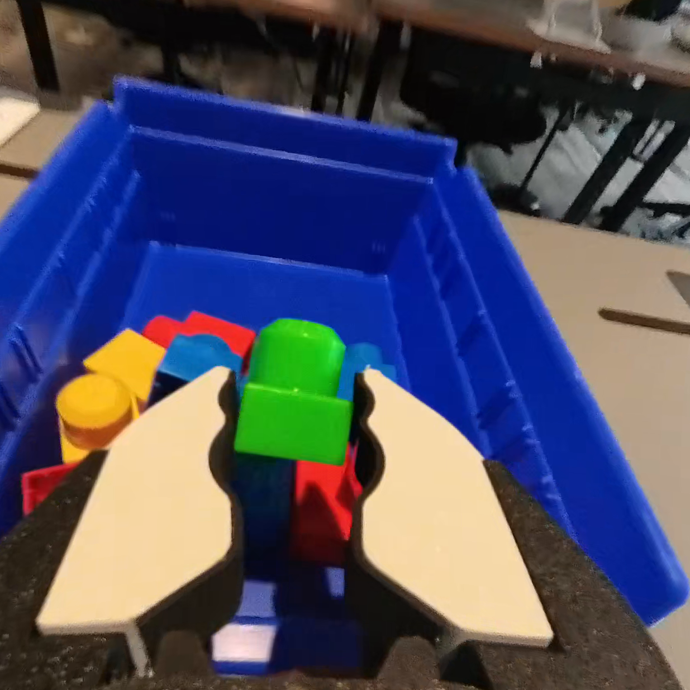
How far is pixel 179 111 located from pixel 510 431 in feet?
0.867

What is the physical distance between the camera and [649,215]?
2669 mm

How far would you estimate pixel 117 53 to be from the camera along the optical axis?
2.830 meters

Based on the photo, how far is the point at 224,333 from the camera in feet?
0.783

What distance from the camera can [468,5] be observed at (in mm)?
1541

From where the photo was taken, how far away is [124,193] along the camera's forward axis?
274 millimetres

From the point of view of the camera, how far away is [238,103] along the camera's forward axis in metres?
0.293

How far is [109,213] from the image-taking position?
252 millimetres

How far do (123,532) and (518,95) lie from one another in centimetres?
224.9

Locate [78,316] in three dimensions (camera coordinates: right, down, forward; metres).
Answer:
(-0.129, -0.012, 0.205)

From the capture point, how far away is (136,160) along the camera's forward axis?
0.960ft

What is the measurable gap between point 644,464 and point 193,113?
0.379m

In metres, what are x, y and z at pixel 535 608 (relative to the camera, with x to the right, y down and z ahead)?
(0.026, 0.038, 0.062)

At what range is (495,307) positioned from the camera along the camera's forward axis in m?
0.230

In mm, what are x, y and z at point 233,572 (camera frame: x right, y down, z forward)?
(-19, 37, 67)

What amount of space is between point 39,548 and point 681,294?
0.625 metres
